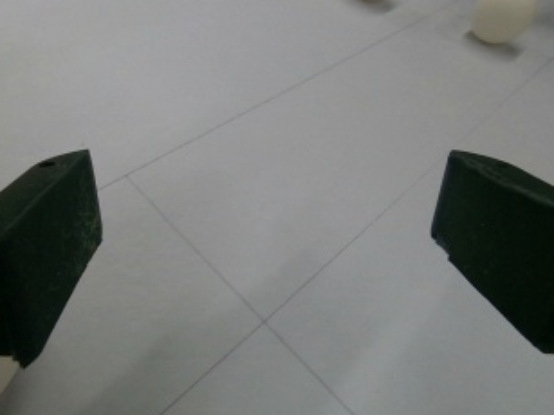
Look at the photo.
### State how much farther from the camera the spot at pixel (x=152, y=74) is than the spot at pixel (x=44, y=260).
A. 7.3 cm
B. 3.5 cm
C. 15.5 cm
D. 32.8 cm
C

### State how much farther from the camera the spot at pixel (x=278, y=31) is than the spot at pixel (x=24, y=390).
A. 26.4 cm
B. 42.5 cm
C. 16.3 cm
C

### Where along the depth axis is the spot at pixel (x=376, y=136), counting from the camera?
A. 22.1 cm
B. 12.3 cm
A

